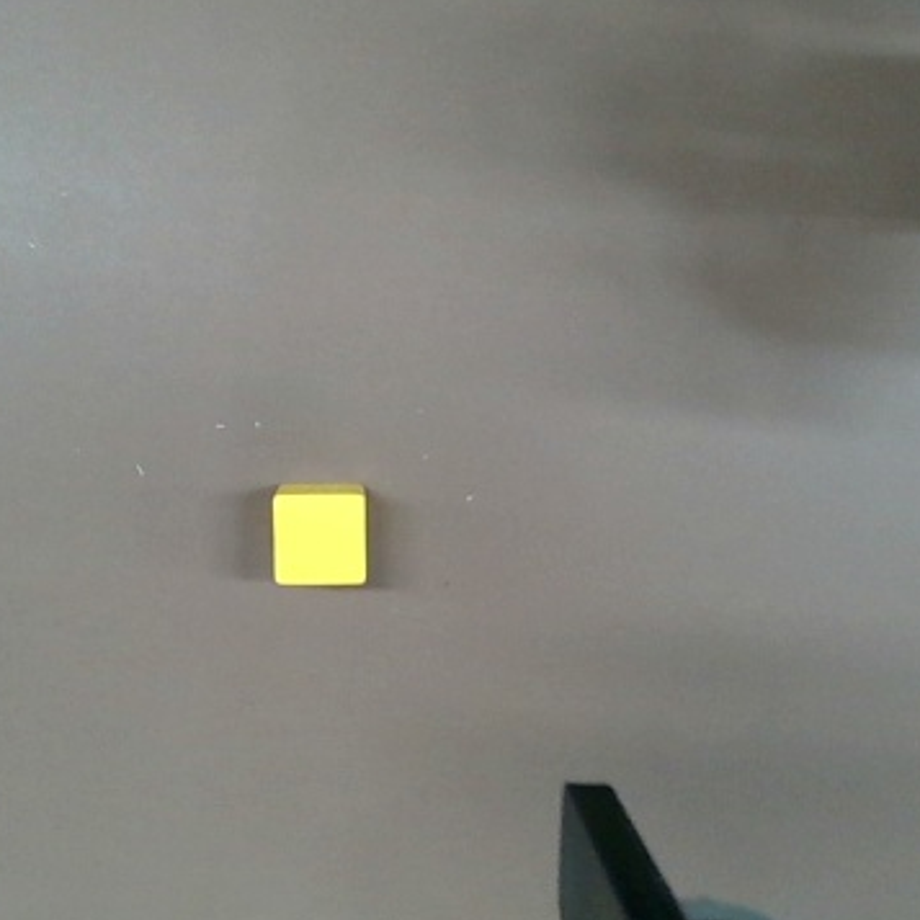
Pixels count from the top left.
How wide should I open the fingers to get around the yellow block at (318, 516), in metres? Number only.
0.049

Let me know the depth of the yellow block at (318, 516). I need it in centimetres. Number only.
54.1

